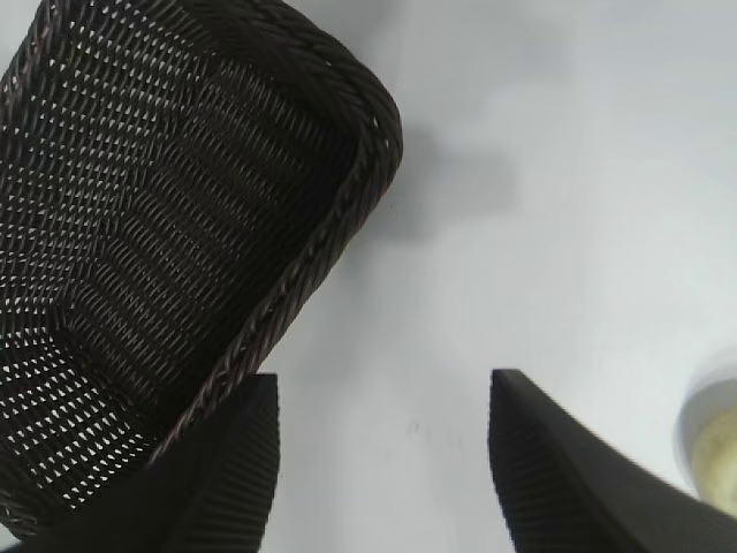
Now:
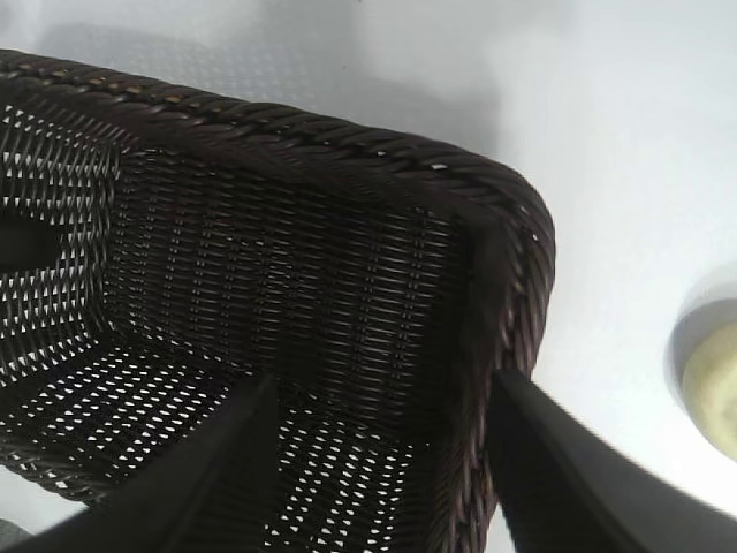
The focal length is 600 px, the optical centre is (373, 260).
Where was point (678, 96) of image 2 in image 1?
[681, 180]
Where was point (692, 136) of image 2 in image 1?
[696, 219]
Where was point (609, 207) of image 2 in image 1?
[615, 286]
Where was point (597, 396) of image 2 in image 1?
hidden
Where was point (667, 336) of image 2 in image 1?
[676, 416]
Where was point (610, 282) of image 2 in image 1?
[618, 360]
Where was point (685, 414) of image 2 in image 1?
[696, 495]
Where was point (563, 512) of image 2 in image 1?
on the gripper
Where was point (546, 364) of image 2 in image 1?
hidden
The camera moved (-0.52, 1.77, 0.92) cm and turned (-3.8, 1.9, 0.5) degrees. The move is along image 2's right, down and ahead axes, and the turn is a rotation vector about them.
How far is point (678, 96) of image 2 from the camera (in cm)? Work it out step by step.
Match in image 1: (681, 180)
Lens distortion: small
Corrected for the turn = (681, 180) rotated by (3.8, -1.9, -0.5) degrees = (659, 138)
Disparity in y = 138 - 96 = 42 px
Pixels from centre = 138 - 260 = -122 px
Depth = (focal length * move down - pixels from centre * move ahead) / disparity = (600 * 1.77 - (-122) * 0.92) / 42 = (1062 - (-112.24)) / 42 = 1174.24 / 42 = 28.0 cm
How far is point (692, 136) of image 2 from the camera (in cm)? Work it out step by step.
Match in image 1: (696, 219)
Lens distortion: small
Corrected for the turn = (696, 219) rotated by (3.8, -1.9, -0.5) degrees = (672, 177)
Disparity in y = 177 - 136 = 41 px
Pixels from centre = 177 - 260 = -83 px
Depth = (focal length * move down - pixels from centre * move ahead) / disparity = (600 * 1.77 - (-83) * 0.92) / 41 = (1062 - (-76.36)) / 41 = 1138.36 / 41 = 27.8 cm
